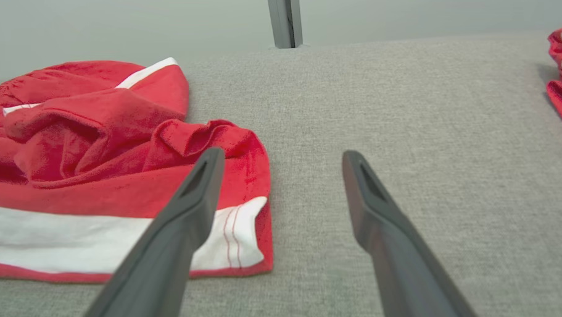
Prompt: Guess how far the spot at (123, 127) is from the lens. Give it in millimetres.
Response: 189 millimetres.

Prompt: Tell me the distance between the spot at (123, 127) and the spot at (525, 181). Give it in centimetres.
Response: 24.6 centimetres.

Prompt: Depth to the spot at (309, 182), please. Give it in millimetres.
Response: 190 millimetres.

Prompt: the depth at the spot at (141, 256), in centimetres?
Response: 6.8 centimetres.

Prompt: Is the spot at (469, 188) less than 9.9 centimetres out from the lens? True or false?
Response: False.

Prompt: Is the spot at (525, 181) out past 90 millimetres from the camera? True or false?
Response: True.

